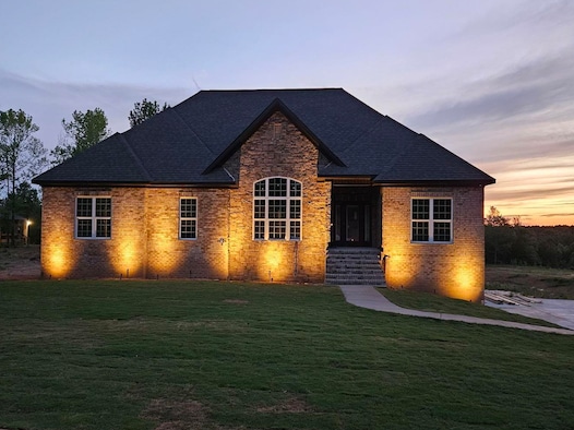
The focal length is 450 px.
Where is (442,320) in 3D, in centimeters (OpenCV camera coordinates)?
(398, 270, 1162)

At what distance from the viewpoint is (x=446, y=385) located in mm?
6039

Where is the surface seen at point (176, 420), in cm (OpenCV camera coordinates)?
(-114, 212, 456)

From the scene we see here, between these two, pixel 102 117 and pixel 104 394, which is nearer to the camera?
pixel 104 394

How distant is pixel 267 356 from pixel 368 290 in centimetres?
1039

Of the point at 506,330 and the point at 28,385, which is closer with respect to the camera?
the point at 28,385

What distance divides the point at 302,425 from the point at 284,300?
9.39m

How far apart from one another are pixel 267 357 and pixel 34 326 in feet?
17.6

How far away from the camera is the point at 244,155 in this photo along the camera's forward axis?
20525 mm

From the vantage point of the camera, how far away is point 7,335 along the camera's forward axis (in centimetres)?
825

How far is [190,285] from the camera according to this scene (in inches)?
680

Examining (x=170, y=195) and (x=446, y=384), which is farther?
(x=170, y=195)

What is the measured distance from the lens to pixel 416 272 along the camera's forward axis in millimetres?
19862

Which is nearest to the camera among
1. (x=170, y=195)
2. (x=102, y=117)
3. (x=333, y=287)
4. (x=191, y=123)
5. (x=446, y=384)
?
(x=446, y=384)

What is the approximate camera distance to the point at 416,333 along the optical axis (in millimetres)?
9677

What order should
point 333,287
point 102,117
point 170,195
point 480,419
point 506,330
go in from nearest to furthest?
1. point 480,419
2. point 506,330
3. point 333,287
4. point 170,195
5. point 102,117

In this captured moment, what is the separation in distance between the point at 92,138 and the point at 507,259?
198 ft

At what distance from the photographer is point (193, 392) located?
5.40 meters

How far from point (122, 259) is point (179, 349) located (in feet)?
46.9

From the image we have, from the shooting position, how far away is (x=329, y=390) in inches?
223

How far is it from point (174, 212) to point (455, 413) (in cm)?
1750

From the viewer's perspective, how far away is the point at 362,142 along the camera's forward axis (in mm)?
22383

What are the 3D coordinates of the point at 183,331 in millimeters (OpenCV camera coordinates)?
(-2080, 2340, 8928)
